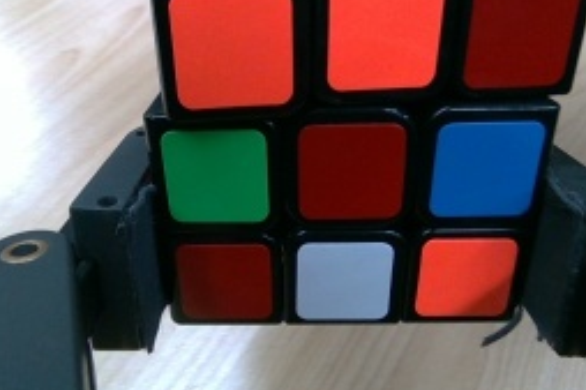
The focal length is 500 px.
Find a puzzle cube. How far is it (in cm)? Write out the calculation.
Pixel: (361, 141)
Edge pixels: (148, 133), (552, 133)
Apparent size = 552 - 148 = 404 px
Real size ≈ 6.1 cm
Distance = focal length * real size / apparent size = 500 * 6.1 / 404 = 7.5 cm
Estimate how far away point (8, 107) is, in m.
0.237
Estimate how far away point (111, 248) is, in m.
0.072
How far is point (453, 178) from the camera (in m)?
0.078
